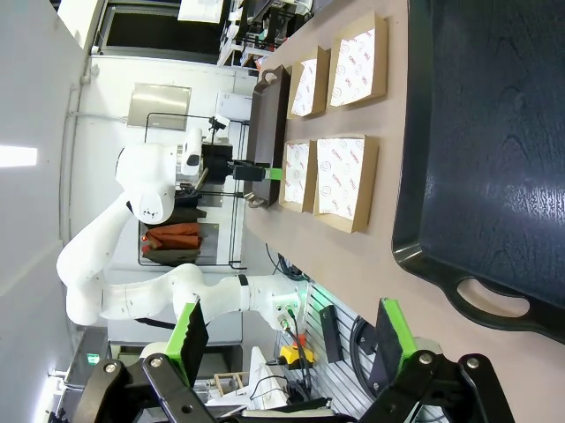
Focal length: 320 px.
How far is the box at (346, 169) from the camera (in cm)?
50.3
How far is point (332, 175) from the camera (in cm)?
52.4
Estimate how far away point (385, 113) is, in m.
0.430
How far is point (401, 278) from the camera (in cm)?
39.2
